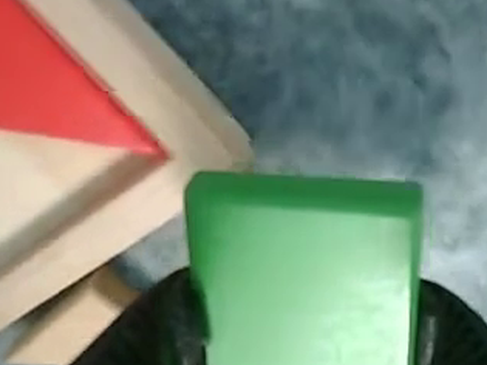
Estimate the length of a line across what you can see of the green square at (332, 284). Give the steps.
True span ≈ 3.5 cm
Endpoints: (194, 277), (416, 289)
Span in the image = √((416 - 194)² + (289 - 277)²) = 222 px
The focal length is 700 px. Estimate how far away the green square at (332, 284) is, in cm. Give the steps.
Depth = focal length × true span / span in the image = 700 × 3.5 / 222 = 11.0 cm
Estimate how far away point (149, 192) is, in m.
0.131
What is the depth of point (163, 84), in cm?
11.9
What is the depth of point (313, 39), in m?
0.121
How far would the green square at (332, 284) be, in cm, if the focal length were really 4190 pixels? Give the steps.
Depth = focal length × true span / span in the image = 4190 × 3.5 / 222 = 66.1 cm
